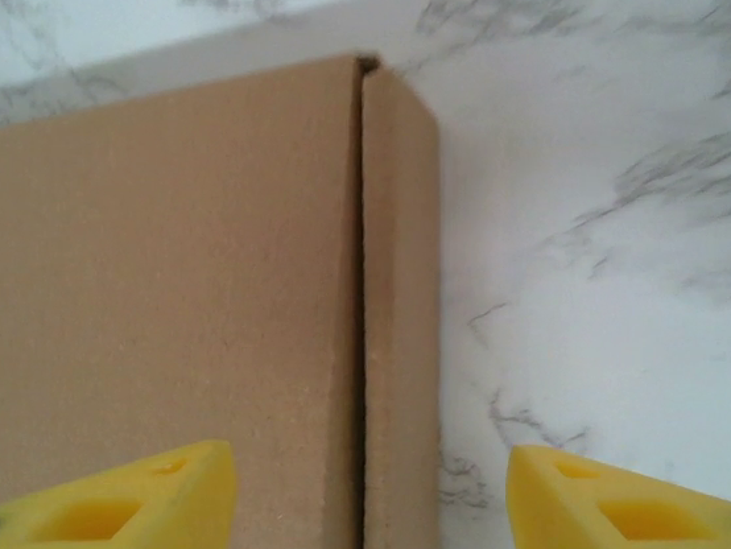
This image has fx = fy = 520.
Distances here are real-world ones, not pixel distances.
Length of the straight line joining point (x=652, y=536) and point (x=713, y=474)?
approximately 9.6 cm

What's nearer the camera in this picture, point (x=107, y=506) or point (x=451, y=86)?
point (x=107, y=506)

I'm trying to figure out how much farther back point (x=421, y=503) is than point (x=260, y=506). Any idea?
approximately 2.9 cm

How far is point (x=652, y=536) from me, looking through this camera?
approximately 7.1 cm

Judge whether point (x=707, y=436) lies more than 30 cm away from the camera. Return a boolean.
false

Point (x=713, y=474) — depth?
approximately 14.5 cm

What's the as-the-crow-flies distance from point (x=260, y=506) to point (x=107, y=506)?
approximately 6.2 cm

